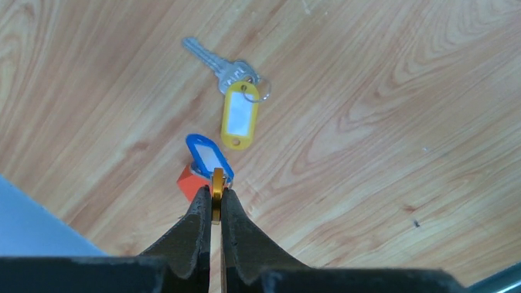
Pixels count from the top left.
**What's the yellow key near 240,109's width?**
Approximately 2.1 cm

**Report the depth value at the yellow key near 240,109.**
Approximately 22.0 cm

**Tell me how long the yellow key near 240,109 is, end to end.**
Approximately 4.8 cm

